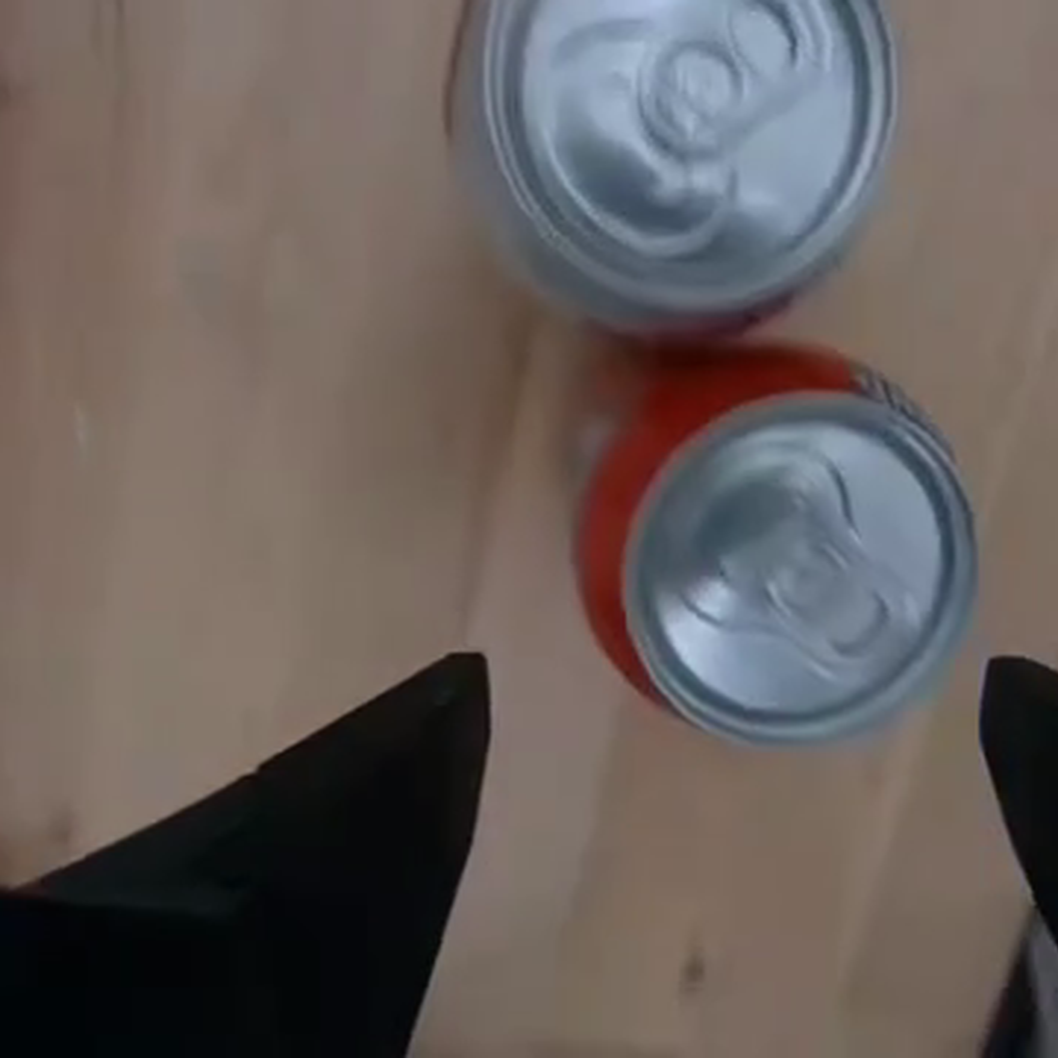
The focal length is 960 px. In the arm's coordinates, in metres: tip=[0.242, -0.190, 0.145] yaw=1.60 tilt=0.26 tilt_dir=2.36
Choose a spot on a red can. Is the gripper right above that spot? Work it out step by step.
Red can: at (797, 574)
Where the gripper would land: (687, 634)
Gap right in the picture ≈ 0.016 m
Gap up in the picture ≈ 0.009 m
Picture right, in the arm's axes = (cos(yaw), sin(yaw)) = (cos(1.60), sin(1.60)) = (-0.029, 1.000)
Picture up, in the arm's axes = (-sin(yaw), cos(yaw)) = (-1.000, -0.029)
Move = gap right · picture right + gap up · picture up = 0.016 · (-0.029, 1.000) + 0.009 · (-1.000, -0.029) = (-0.009, 0.016) m
Target = tip + move = (0.242, -0.190) + (-0.009, 0.016) = (0.233, -0.174) m
Distance to move = √((-0.009)² + 0.016²) = 0.018 m
Lined up (within 0.02 m)? 0.018 < 0.02, so yes
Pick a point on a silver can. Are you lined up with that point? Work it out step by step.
Silver can: at (680, 133)
Where the gripper would land: (687, 634)
Gap right in the picture ≈ -0.001 m
Gap up in the picture ≈ 0.068 m
Picture right, in the arm's axes = (cos(yaw), sin(yaw)) = (cos(1.60), sin(1.60)) = (-0.029, 1.000)
Picture up, in the arm's axes = (-sin(yaw), cos(yaw)) = (-1.000, -0.029)
Move = gap right · picture right + gap up · picture up = -0.001 · (-0.029, 1.000) + 0.068 · (-1.000, -0.029) = (-0.068, -0.003) m
Target = tip + move = (0.242, -0.190) + (-0.068, -0.003) = (0.174, -0.193) m
Distance to move = √((-0.068)² + (-0.003)²) = 0.068 m
Lined up (within 0.02 m)? 0.068 ≥ 0.02, so no
